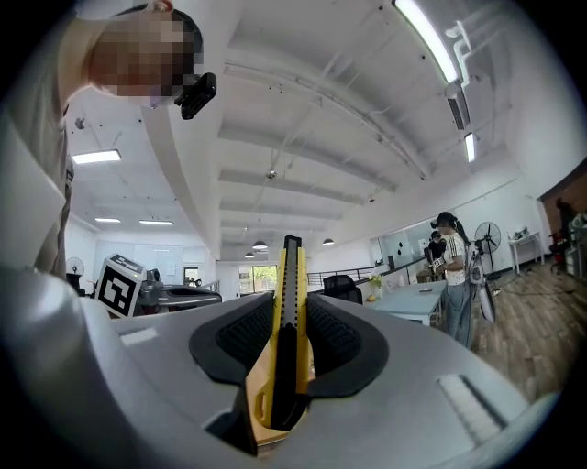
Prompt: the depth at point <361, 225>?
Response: Close to 5523 mm.

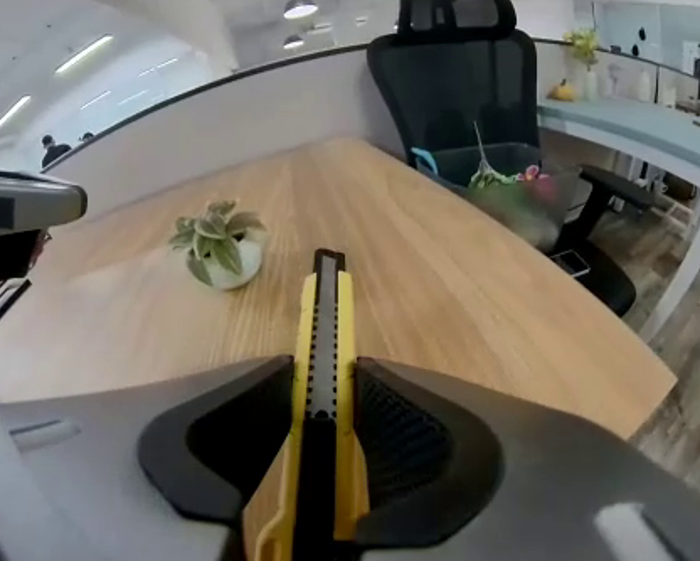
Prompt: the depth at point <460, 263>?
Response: Close to 220 mm.

